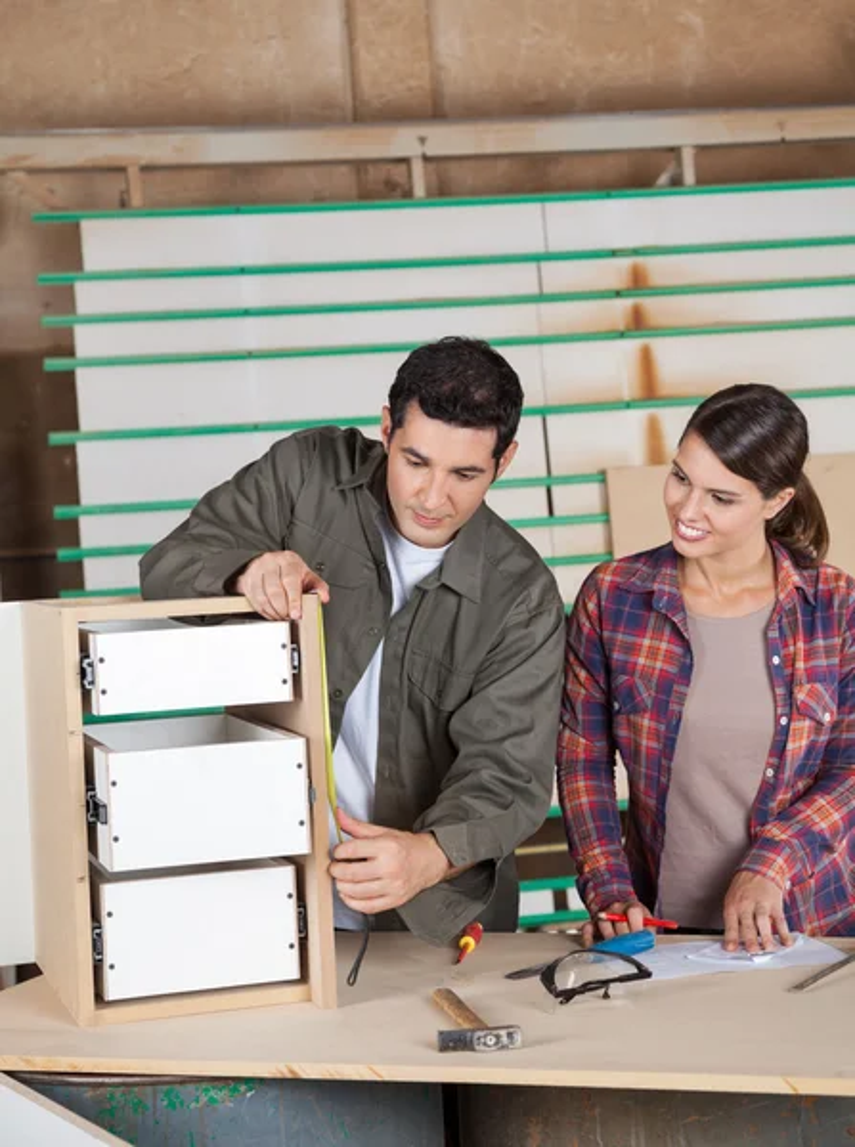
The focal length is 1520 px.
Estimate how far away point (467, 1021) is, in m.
1.696
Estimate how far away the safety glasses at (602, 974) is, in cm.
191.6
